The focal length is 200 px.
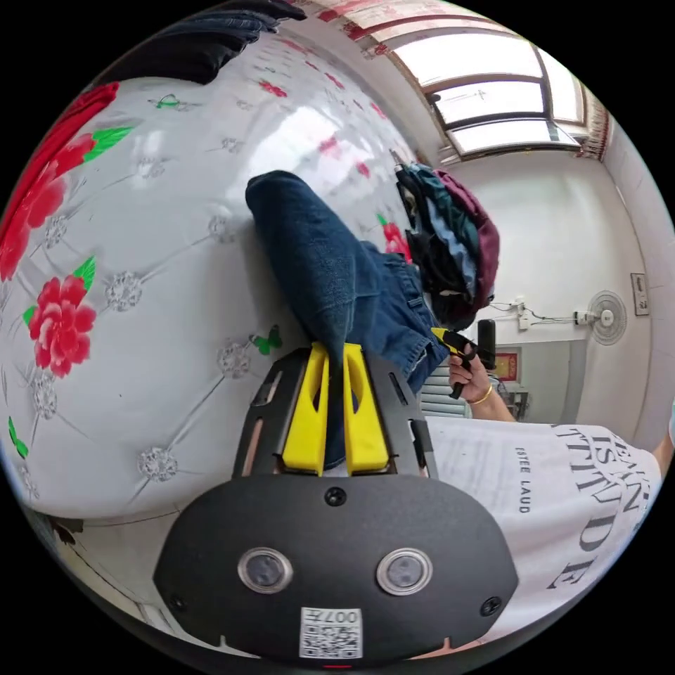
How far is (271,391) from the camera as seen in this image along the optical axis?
0.278ft

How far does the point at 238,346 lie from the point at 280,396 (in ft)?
0.218

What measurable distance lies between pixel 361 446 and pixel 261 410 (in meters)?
0.043

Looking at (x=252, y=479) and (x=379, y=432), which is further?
(x=379, y=432)

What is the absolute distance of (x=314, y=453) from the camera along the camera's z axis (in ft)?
0.206

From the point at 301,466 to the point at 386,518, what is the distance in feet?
0.107

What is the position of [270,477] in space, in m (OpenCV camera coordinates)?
(-0.021, 0.040, 0.049)

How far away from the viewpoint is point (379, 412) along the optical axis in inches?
3.08

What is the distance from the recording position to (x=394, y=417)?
75 mm

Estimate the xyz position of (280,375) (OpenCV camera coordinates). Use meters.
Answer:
(-0.029, 0.016, 0.094)

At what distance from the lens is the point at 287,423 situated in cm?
7.2

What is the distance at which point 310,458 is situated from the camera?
0.200 feet

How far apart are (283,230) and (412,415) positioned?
0.123 m

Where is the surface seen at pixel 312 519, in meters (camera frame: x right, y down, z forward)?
(-0.007, 0.047, 0.040)

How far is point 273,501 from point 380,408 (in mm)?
53

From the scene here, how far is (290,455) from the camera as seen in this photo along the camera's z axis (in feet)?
0.202

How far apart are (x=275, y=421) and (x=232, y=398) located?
6.9 centimetres

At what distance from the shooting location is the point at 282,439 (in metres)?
0.066

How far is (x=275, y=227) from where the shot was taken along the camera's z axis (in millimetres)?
110

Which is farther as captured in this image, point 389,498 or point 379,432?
point 379,432
